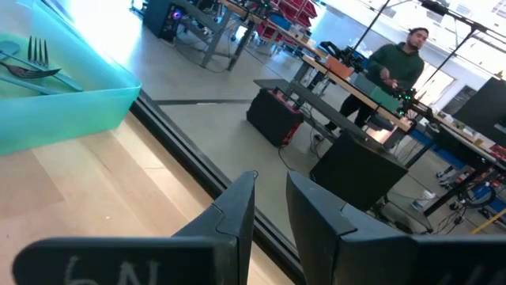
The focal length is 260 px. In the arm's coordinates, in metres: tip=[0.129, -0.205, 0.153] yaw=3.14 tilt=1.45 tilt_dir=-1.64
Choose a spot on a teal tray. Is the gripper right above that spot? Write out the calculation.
Teal tray: at (44, 119)
Where the gripper would land: below the image
Offset right in the image ≈ -0.163 m
Offset up in the image ≈ 0.134 m
Image right, in the arm's axes = (cos(yaw), sin(yaw)) = (cos(3.14), sin(3.14)) = (-1.000, 0.002)
Image up, in the arm's axes = (-sin(yaw), cos(yaw)) = (-0.002, -1.000)
Move = offset right · image right + offset up · image up = -0.163 · (-1.000, 0.002) + 0.134 · (-0.002, -1.000) = (0.163, -0.134) m
Target = tip + move = (0.129, -0.205) + (0.163, -0.134) = (0.292, -0.339) m
Length of the move = √(0.163² + (-0.134)²) = 0.211 m
Lined up (within 0.02 m)? 0.211 ≥ 0.02, so no
